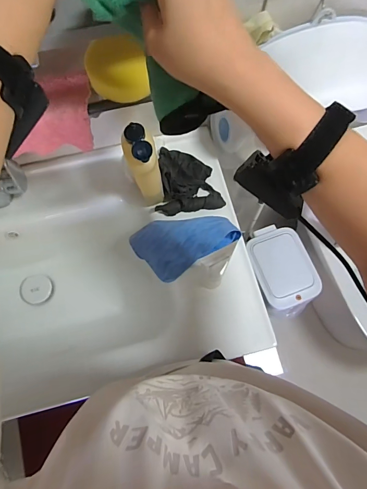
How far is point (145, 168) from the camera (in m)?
0.586
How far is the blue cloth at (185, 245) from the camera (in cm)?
65.5
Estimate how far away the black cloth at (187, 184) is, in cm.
69.4
